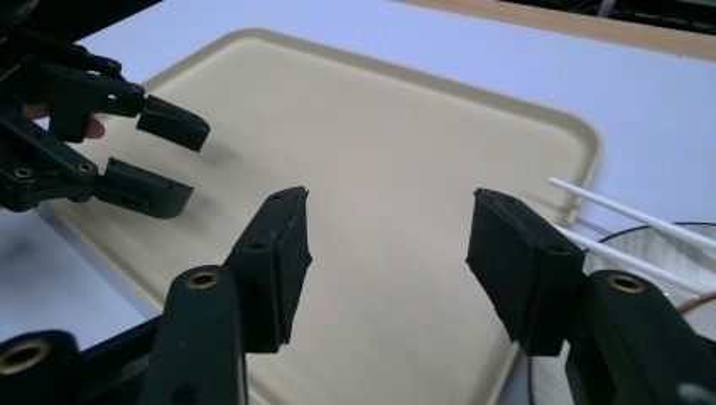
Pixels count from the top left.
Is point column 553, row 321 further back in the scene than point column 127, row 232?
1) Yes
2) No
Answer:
2) No
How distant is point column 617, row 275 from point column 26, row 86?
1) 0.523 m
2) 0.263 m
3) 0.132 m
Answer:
2) 0.263 m
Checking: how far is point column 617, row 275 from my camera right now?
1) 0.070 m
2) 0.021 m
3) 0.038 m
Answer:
1) 0.070 m
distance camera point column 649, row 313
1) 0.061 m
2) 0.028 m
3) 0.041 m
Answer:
1) 0.061 m
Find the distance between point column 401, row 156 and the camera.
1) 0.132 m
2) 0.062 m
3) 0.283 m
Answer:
3) 0.283 m
